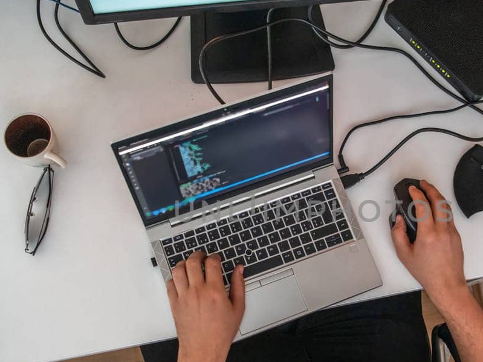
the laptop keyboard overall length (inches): 10.9
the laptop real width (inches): 15.3
